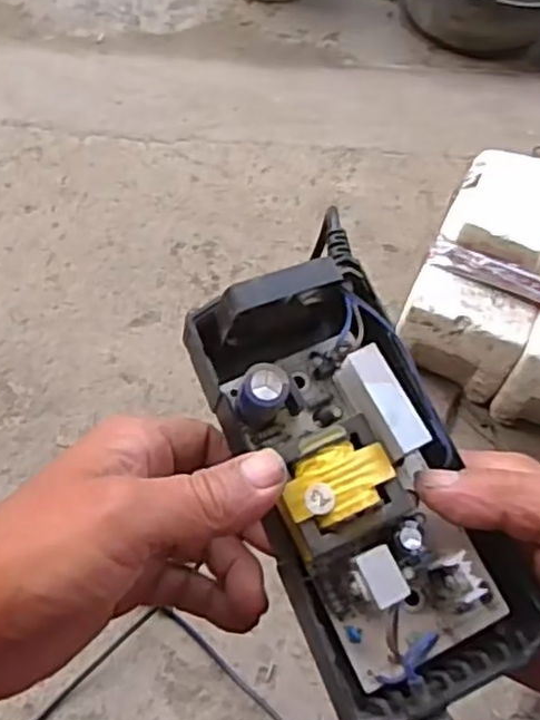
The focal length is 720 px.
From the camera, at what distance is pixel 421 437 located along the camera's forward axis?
0.279 metres

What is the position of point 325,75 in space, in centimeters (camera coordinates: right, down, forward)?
(9.3, -47.8, 117.7)

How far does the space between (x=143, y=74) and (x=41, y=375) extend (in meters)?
0.613

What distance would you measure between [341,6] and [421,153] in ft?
1.485

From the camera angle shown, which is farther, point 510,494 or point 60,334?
point 60,334

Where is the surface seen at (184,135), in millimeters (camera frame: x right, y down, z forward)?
(-132, -347, 1075)

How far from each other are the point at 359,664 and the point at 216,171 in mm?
846

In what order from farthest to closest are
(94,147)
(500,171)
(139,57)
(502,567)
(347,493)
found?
(139,57)
(94,147)
(500,171)
(502,567)
(347,493)

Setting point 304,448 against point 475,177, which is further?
point 475,177

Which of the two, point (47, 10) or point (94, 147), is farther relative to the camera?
point (47, 10)

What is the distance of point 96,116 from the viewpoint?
3.501ft

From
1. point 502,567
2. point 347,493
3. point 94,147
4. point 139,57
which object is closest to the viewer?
point 347,493

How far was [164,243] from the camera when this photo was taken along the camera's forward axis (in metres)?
0.943

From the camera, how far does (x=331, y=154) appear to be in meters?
1.072

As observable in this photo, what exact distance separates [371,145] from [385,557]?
36.33 inches

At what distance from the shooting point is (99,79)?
1.138 metres

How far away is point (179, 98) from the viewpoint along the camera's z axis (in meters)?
1.126

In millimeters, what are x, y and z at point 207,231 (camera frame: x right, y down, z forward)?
(-86, -177, 965)

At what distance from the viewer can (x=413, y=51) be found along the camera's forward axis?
129.3 centimetres

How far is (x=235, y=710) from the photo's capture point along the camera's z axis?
2.201 feet

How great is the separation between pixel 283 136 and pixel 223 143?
94 millimetres

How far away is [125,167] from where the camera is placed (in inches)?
39.59

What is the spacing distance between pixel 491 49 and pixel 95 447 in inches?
50.97
